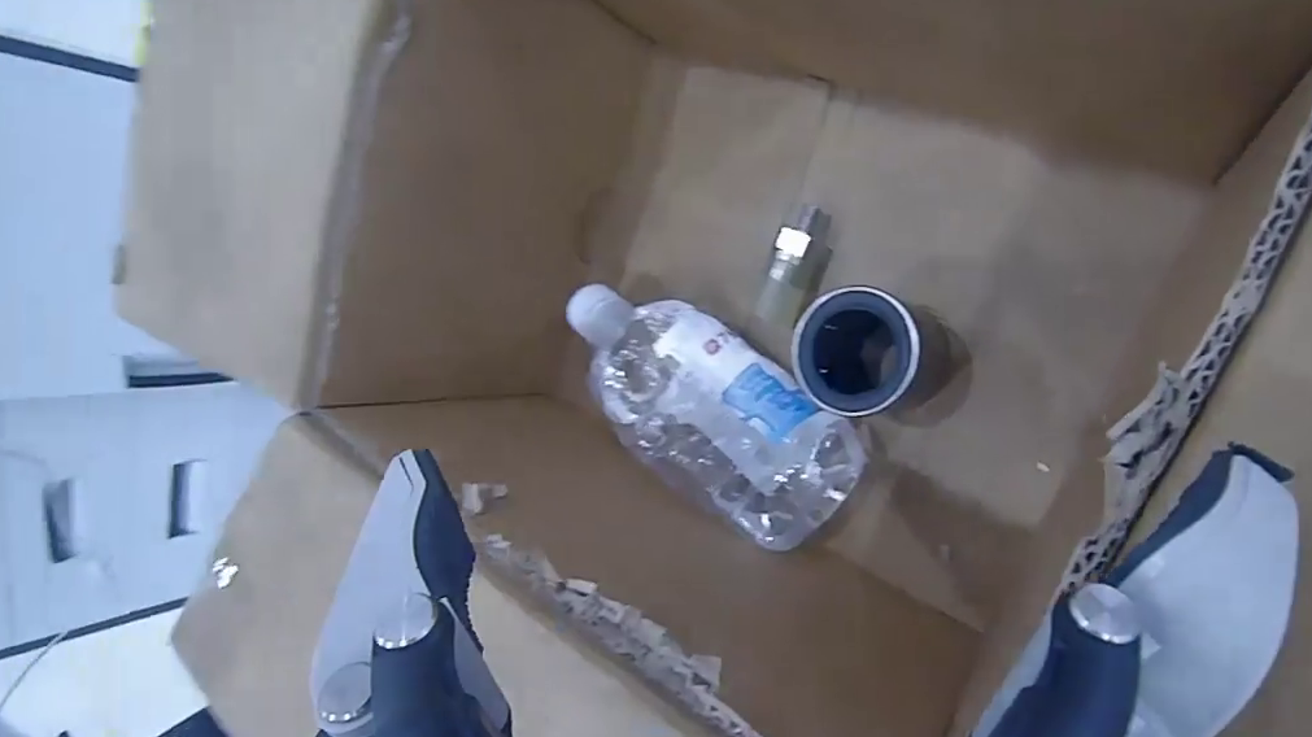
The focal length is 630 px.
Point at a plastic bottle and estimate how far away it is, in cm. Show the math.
Location: (697, 406)
Edge pixels: (567, 307), (836, 509)
Size in the image = √((836 - 567)² + (509 - 307)²) = 336 px
Real size ≈ 18.1 cm
Distance from the camera = focal length · real size / size in the image = 630 · 18.1 / 336 = 33.9 cm
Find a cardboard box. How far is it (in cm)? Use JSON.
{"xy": [461, 83], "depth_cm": 27.5}
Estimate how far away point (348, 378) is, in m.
0.29
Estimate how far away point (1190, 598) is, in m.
0.07
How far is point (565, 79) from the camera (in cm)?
31.8
